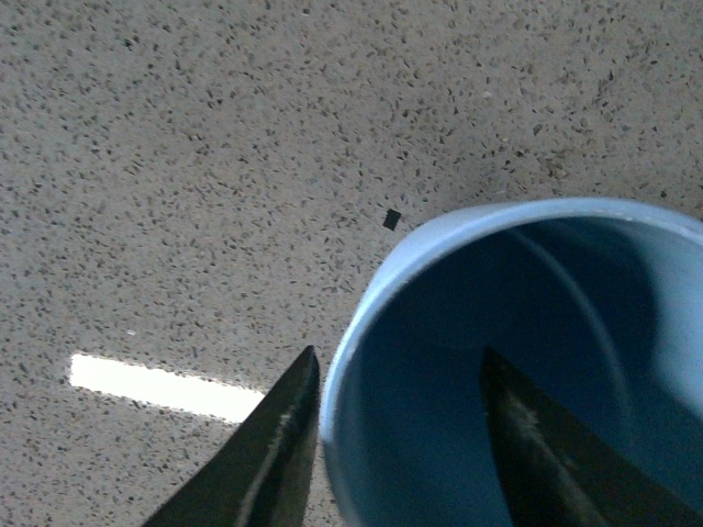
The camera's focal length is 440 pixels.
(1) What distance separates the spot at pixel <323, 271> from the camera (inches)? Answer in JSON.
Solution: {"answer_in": 6.8}
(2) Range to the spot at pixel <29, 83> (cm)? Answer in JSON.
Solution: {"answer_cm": 17.0}
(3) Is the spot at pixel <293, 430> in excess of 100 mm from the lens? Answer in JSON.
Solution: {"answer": false}
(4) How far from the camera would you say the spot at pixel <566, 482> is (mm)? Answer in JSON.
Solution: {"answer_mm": 66}
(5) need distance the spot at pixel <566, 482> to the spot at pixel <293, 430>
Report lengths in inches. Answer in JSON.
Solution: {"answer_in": 1.7}
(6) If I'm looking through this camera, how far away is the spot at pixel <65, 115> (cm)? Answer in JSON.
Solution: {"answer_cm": 17.1}
